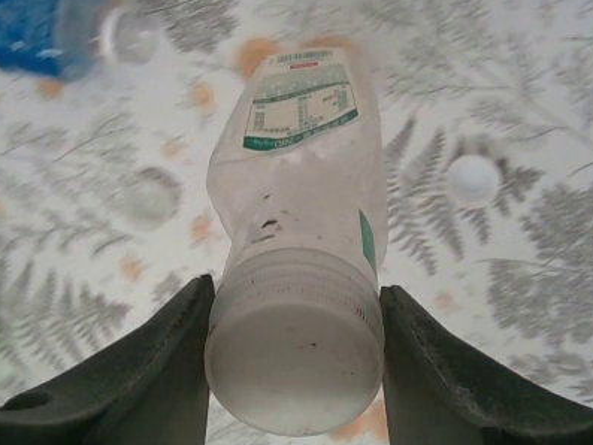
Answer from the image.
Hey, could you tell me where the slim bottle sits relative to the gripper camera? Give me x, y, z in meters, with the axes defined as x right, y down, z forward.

(-0.001, -0.009, 0.166)

